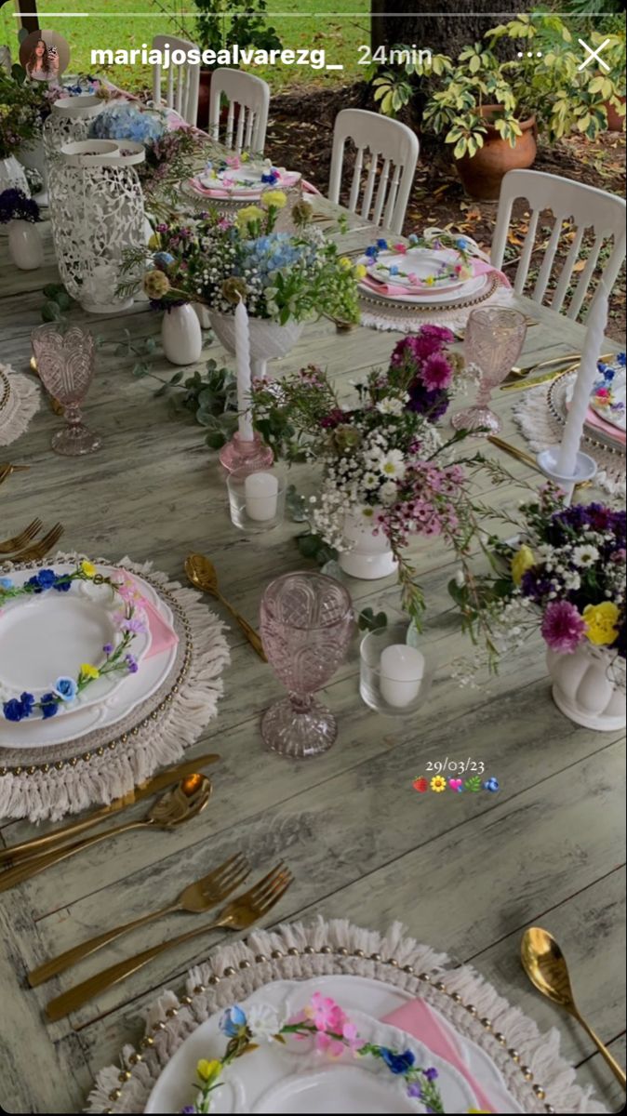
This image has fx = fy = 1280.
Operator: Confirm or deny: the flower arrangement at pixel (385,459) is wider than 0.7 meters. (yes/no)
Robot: no
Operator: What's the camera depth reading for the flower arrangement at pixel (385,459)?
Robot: About 1.075 meters.
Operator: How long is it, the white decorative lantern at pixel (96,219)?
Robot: Roughly 0.219 meters.
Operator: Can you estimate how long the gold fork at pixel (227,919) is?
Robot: It's about 0.204 meters long.
